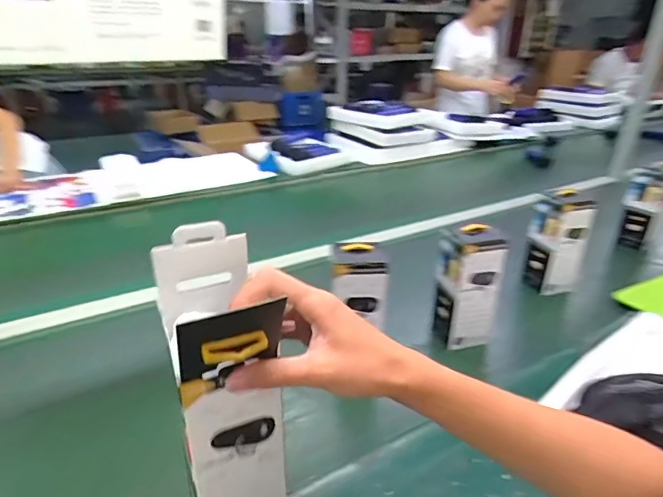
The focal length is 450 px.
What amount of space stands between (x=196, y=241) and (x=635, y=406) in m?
0.590

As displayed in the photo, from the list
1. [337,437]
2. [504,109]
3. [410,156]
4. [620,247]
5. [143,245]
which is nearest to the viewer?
[337,437]

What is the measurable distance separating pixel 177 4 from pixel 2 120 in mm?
1088

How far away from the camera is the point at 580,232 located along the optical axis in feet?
2.924

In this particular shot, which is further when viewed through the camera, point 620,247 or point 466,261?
point 620,247

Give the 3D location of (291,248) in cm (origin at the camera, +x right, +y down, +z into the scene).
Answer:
(-15.1, -0.2, 170.1)

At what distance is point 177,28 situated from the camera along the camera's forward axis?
0.871 meters

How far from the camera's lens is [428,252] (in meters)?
1.151

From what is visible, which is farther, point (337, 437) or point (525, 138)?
point (525, 138)

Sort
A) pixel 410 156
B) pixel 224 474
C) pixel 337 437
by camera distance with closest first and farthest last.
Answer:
pixel 224 474, pixel 337 437, pixel 410 156

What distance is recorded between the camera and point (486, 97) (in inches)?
91.88

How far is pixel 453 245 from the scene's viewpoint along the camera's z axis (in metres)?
0.719

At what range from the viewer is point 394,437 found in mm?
579

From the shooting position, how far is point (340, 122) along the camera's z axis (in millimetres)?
1943

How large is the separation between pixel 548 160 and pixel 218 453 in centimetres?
186.1

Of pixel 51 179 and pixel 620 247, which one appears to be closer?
pixel 620 247

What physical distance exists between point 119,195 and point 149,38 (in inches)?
23.97

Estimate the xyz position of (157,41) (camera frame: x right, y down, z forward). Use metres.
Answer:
(-0.332, -0.395, 0.862)

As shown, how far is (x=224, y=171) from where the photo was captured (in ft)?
5.416

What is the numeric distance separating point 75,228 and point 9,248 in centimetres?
16.4

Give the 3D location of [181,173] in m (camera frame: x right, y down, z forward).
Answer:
(-0.531, -0.265, 1.601)

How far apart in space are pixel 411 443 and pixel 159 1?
0.856 meters

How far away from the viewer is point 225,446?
1.138 feet
